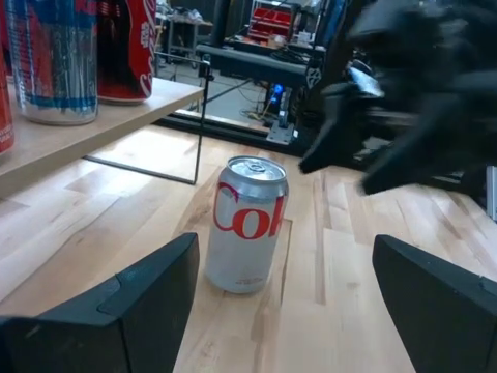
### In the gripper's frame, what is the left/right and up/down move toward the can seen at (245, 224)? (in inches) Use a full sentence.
To center the can seen at (245, 224) on the tool axis, the gripper moves 0.8 in left and 2.8 in down.

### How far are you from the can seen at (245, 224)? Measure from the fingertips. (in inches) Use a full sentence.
Distance from the claw tips to the can seen at (245, 224) is estimated at 7.0 in.

